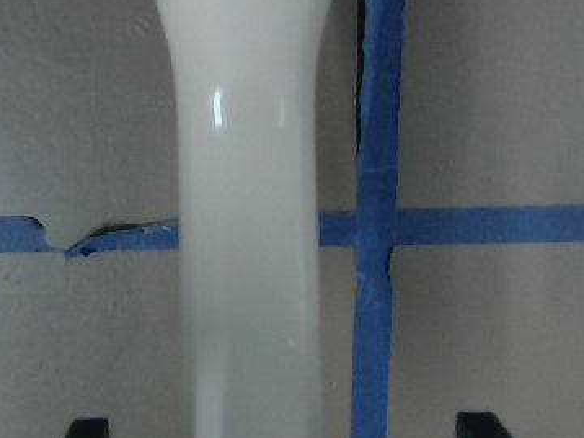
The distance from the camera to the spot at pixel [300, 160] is 125 mm.
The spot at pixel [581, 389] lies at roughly 215 mm from the camera.
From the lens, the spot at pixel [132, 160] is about 183 mm away.
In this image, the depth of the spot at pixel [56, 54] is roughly 172 mm.
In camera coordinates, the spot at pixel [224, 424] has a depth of 127 mm.
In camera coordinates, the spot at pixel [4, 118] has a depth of 177 mm.
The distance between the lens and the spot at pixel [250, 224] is 127 mm.
